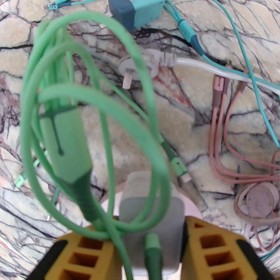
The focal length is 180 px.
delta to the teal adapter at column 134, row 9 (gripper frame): left 0.6 centimetres / up 11.8 centimetres / forward 9.5 centimetres
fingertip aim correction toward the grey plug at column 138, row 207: left 0.1 centimetres / up 1.7 centimetres
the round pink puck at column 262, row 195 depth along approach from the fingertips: 4.0 centimetres
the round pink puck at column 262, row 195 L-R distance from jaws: right 11.7 centimetres
